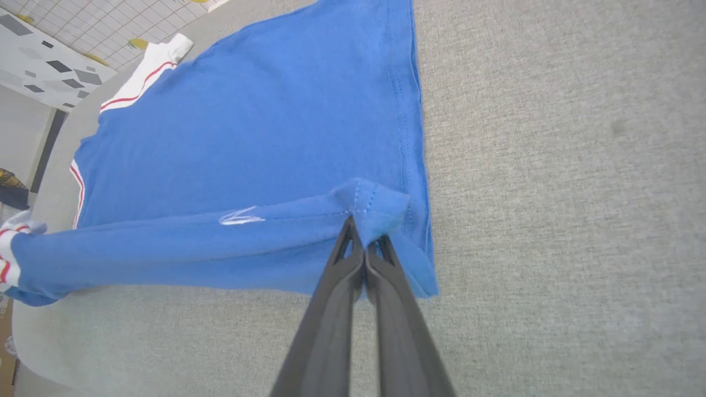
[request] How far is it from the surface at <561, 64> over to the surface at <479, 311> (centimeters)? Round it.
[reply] That's roughly 15cm.
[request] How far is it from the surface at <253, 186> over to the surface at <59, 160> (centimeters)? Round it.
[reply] That's roughly 49cm.
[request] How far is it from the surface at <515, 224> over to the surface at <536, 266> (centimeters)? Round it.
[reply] That's roughly 2cm.
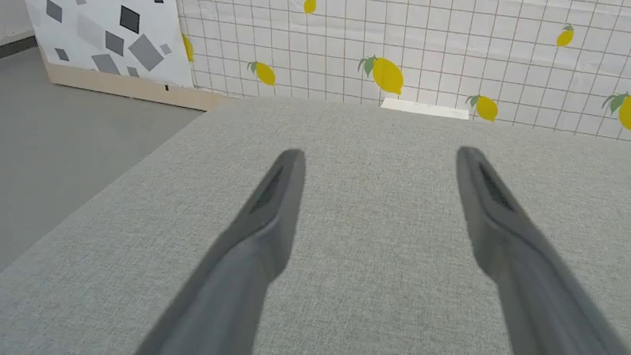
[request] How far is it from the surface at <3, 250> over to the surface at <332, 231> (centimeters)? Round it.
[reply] That's roughly 83cm.
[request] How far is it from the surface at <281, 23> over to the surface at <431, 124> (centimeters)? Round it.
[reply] That's roughly 67cm.
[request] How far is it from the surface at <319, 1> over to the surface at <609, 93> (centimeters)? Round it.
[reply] That's roughly 71cm.
